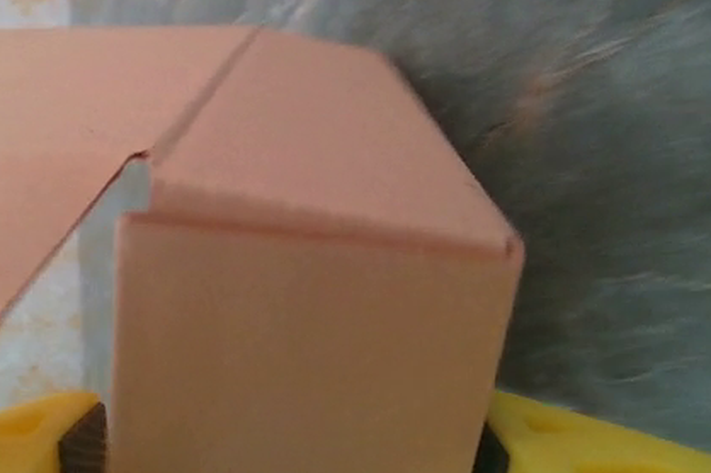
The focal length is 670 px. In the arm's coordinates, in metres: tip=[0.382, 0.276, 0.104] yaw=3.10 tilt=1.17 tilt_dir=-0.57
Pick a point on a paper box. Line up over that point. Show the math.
Paper box: at (317, 264)
Spot straight below the gripper: (662, 352)
Offset right in the picture ~ 0.021 m (measured in the arm's xy plane; from this camera angle, the point appears left of the landing spot)
Offset up in the picture ~ 0.025 m
Picture right, in the arm's axes = (cos(yaw), sin(yaw)) = (cos(3.10), sin(3.10)) = (-0.999, 0.042)
Picture up, in the arm's axes = (-sin(yaw), cos(yaw)) = (-0.042, -0.999)
Move = offset right * picture right + offset up * picture up = 0.021 * (-0.999, 0.042) + 0.025 * (-0.042, -0.999) = (-0.022, -0.024) m
New position = tip + move = (0.382, 0.276) + (-0.022, -0.024) = (0.360, 0.252) m
Length of the move = sqrt((-0.022)**2 + (-0.024)**2) = 0.033 m
Lined up to begin with (within 0.02 m)? 0.033 >= 0.02, so no
